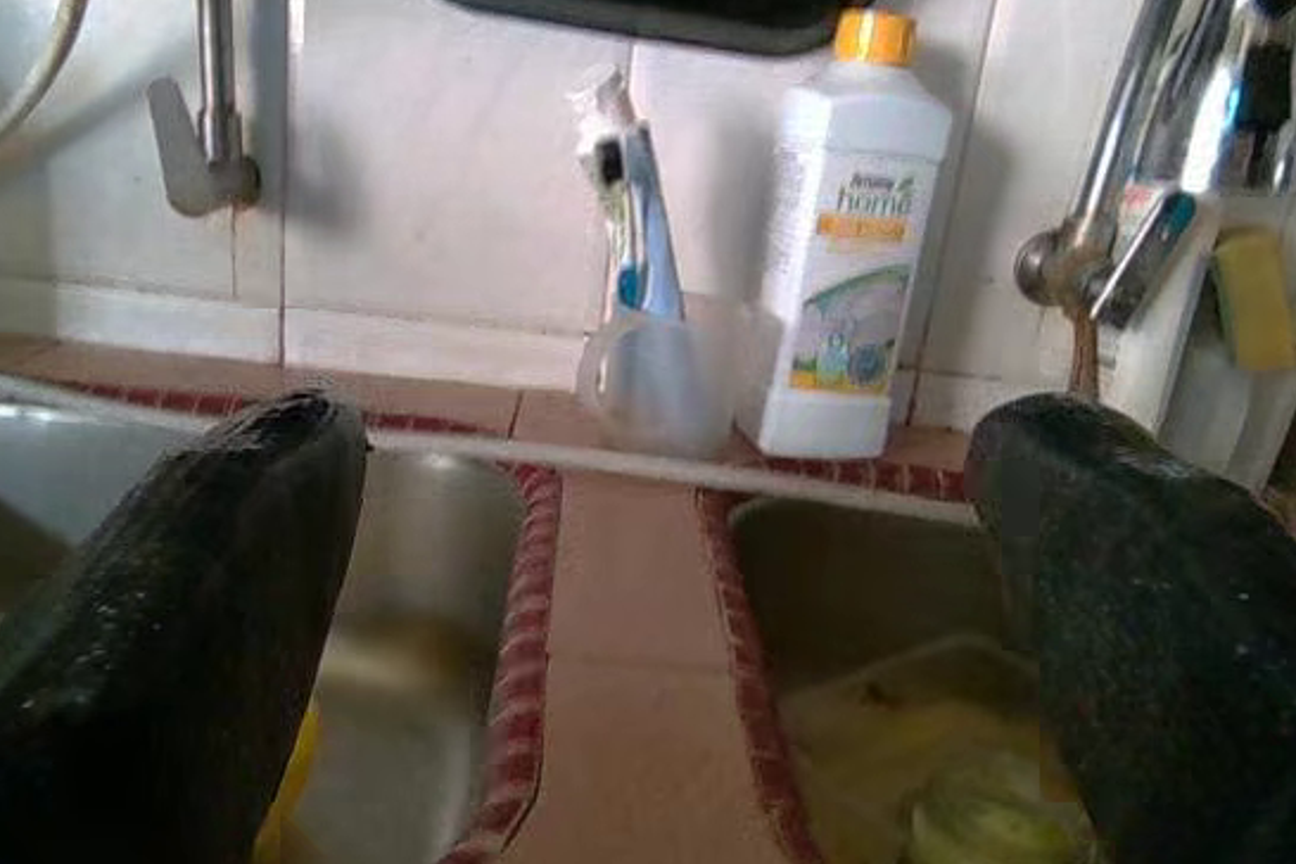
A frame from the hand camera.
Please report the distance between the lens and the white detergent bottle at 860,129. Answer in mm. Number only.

460

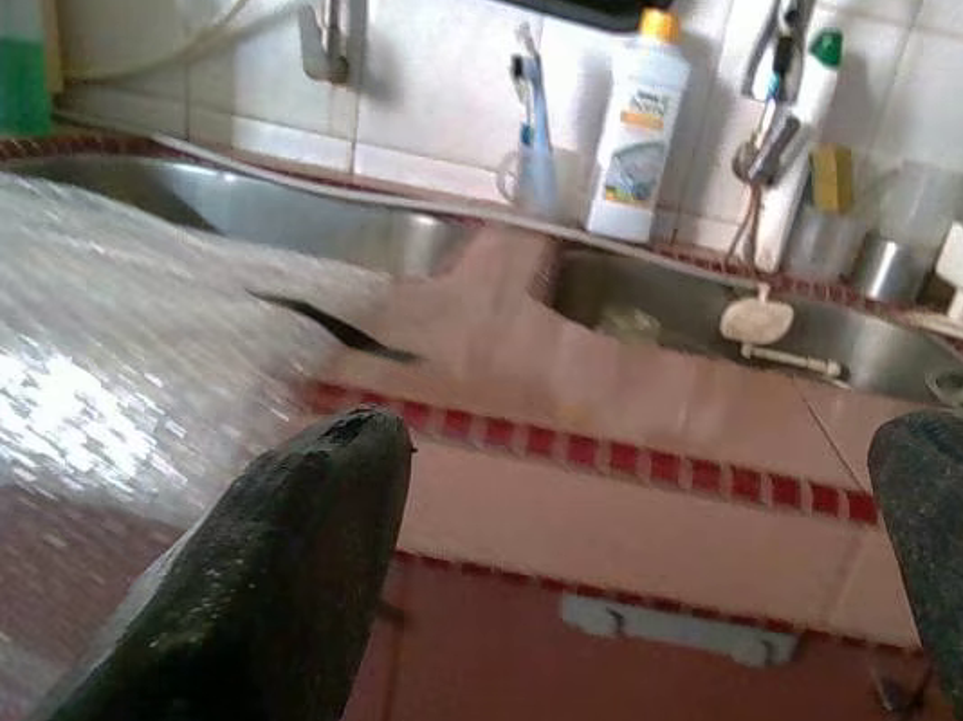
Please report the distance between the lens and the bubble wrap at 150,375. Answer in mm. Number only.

306

